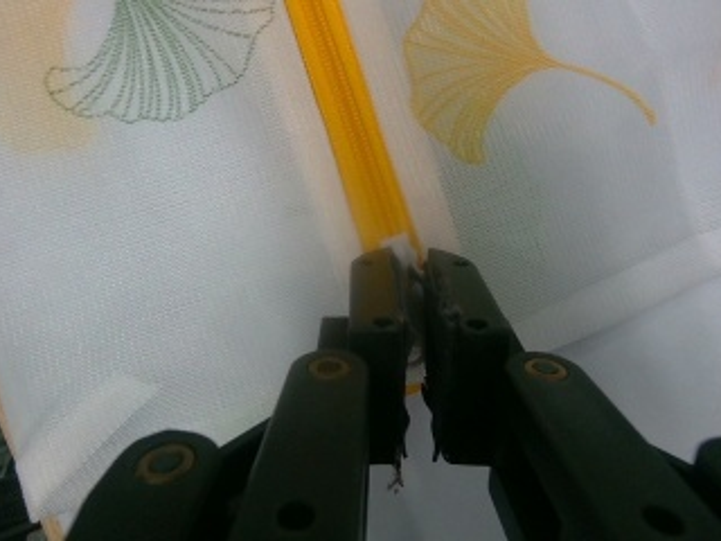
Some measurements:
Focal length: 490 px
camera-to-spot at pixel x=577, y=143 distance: 127 millimetres
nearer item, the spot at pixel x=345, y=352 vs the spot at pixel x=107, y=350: The spot at pixel x=345, y=352
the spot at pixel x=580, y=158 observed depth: 127 millimetres
